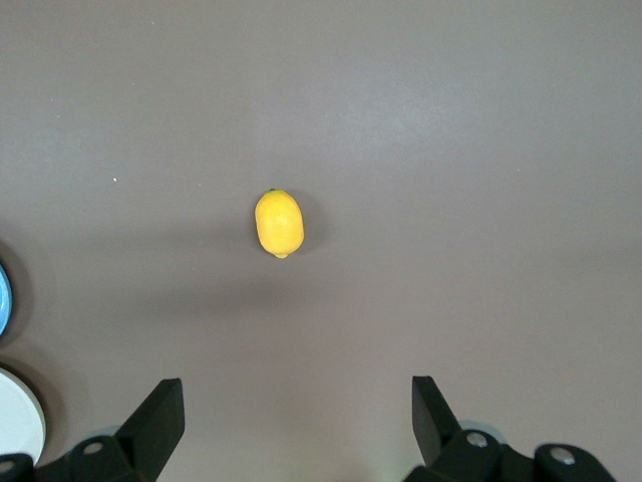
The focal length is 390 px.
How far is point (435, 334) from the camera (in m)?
0.59
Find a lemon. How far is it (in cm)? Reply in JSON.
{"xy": [279, 220], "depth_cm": 49.5}
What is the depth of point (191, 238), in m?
0.56
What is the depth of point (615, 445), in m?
0.63
